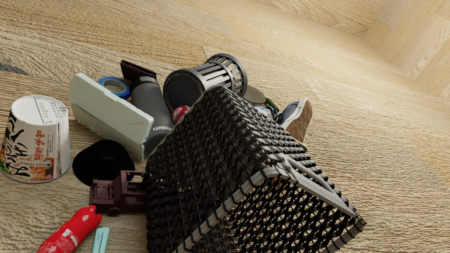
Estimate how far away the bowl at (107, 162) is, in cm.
65.7
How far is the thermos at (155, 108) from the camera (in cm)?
80.6
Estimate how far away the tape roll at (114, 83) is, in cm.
89.0
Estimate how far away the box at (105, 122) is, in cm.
68.6
